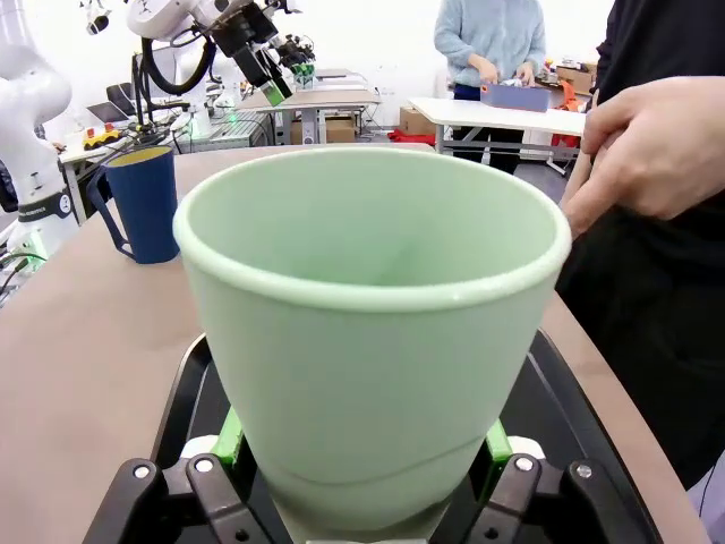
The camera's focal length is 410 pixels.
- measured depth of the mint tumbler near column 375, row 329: 5 cm
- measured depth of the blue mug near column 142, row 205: 37 cm
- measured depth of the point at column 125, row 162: 38 cm
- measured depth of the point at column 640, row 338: 35 cm
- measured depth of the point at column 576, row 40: 320 cm
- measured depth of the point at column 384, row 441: 7 cm
